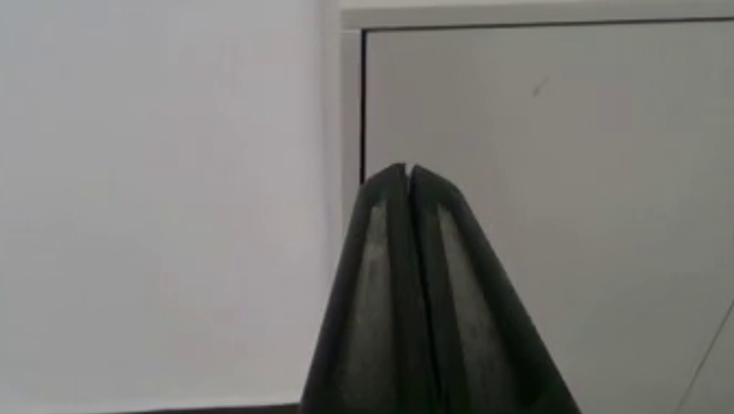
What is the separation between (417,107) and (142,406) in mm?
697

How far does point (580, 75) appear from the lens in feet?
1.08

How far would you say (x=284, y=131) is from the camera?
0.65 meters

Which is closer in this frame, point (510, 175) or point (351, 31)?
point (351, 31)

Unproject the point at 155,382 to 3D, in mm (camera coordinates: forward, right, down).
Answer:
(852, -259, 214)

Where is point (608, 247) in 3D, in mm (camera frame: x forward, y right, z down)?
(404, 137, 23)

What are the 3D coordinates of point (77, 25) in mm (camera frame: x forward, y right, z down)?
(573, -238, -149)

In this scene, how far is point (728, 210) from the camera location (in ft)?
1.30

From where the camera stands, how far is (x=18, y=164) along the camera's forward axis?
0.65 meters

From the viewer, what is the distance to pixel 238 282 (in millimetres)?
760

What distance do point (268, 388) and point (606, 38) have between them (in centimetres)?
68.0

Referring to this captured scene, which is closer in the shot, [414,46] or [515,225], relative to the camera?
[414,46]

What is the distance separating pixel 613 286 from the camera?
42.7 cm

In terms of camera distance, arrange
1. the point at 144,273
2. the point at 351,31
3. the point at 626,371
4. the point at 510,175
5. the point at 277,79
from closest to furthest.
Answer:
the point at 351,31, the point at 510,175, the point at 626,371, the point at 277,79, the point at 144,273

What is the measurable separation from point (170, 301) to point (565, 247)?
501 mm

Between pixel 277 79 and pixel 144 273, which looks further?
pixel 144 273

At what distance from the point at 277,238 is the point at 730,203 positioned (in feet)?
1.46

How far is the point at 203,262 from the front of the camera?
73.8cm

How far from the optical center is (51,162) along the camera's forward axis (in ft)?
2.12

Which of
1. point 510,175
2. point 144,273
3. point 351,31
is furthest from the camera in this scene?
point 144,273

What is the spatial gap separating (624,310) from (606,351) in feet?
0.13

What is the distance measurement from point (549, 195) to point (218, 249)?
0.44 m

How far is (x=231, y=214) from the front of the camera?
0.70m
